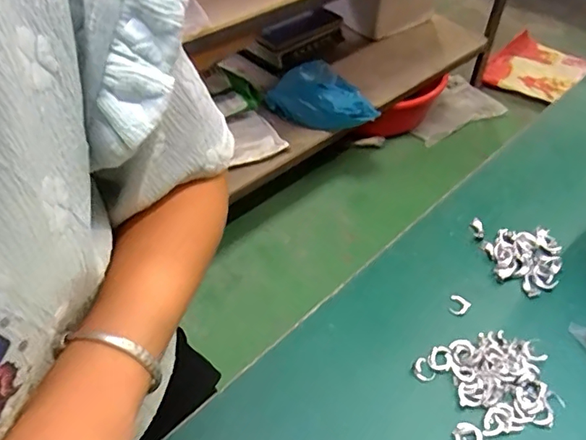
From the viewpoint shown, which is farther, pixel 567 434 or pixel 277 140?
pixel 277 140

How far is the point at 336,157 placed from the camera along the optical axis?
5.102ft

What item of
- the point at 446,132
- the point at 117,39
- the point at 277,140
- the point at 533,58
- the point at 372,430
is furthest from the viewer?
the point at 533,58

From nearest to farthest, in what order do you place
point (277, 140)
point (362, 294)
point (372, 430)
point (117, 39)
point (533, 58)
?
point (117, 39), point (372, 430), point (362, 294), point (277, 140), point (533, 58)

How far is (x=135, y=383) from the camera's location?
0.882ft

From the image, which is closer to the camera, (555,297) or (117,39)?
(117,39)

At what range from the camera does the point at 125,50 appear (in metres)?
0.231

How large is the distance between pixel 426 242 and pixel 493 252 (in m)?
0.048

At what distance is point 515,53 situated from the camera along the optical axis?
76.75 inches

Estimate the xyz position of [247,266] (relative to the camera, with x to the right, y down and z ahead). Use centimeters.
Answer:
(-11.3, 11.7, 127.5)

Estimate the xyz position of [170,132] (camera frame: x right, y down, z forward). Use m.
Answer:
(-0.076, -0.054, 0.317)

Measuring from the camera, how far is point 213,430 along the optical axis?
27.8 cm

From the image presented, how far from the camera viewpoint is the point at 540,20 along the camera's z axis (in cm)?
218.2

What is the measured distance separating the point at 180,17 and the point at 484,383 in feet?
0.848

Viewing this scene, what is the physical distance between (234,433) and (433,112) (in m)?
1.579

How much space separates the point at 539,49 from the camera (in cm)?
191.7

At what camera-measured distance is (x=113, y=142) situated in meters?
0.249

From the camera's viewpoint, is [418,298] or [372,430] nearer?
[372,430]

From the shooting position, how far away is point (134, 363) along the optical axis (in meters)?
0.270

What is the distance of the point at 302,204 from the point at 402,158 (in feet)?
1.161

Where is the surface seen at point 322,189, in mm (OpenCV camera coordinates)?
(85, -89, 1478)

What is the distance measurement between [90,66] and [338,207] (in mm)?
1235
